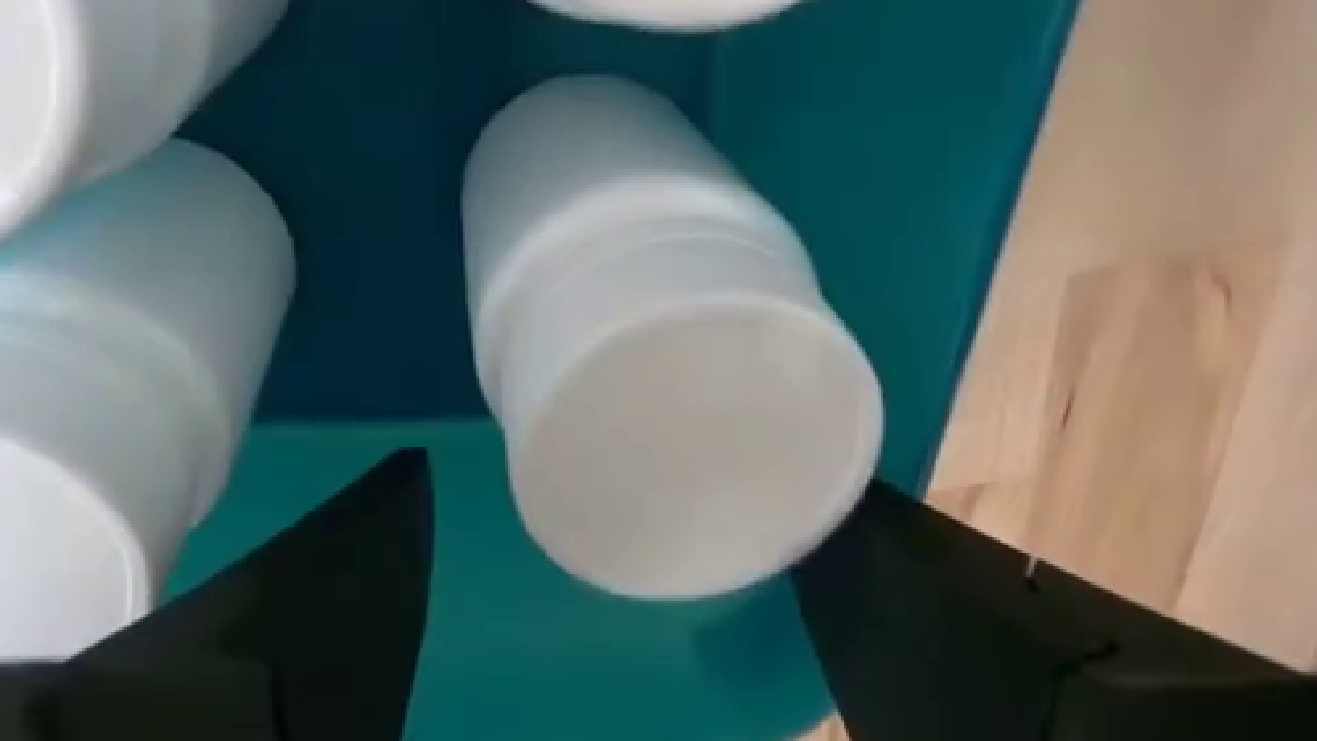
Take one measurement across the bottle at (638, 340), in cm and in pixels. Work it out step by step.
Actual span ≈ 3.4 cm
Opposite edges: (497, 421), (802, 246)
Span in pixels = √((802 - 497)² + (421 - 246)²) = 352 px
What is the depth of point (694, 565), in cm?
8.4
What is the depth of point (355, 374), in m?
0.154
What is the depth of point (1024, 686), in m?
0.062
